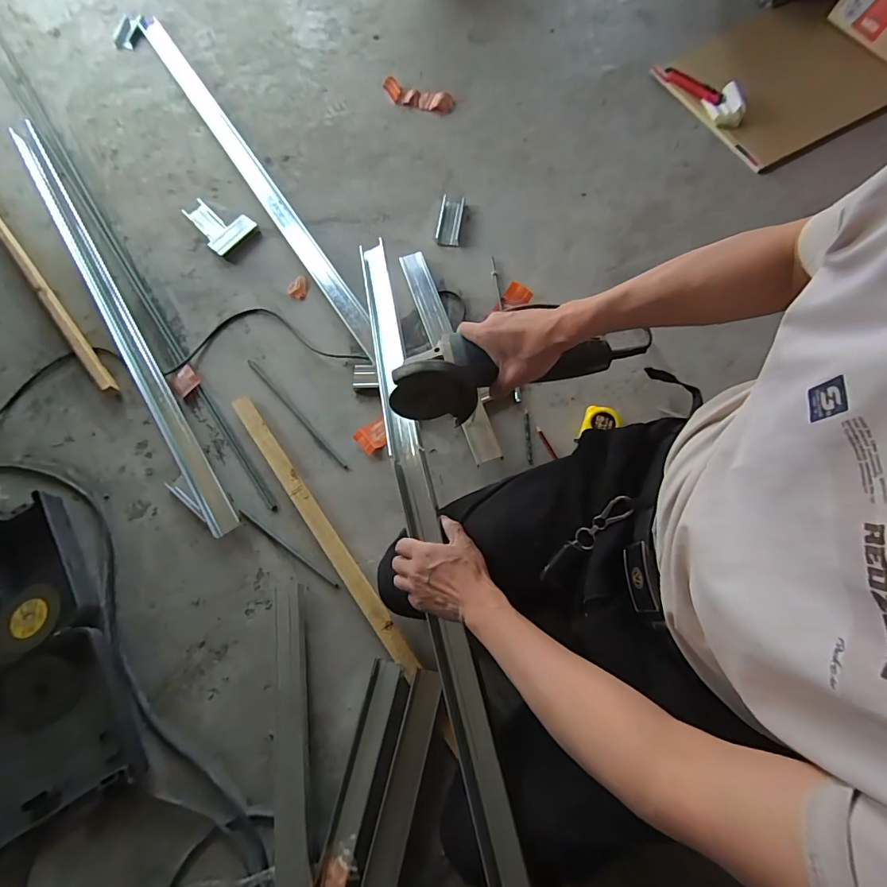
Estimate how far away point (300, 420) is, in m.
0.884
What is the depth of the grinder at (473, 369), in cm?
56.5
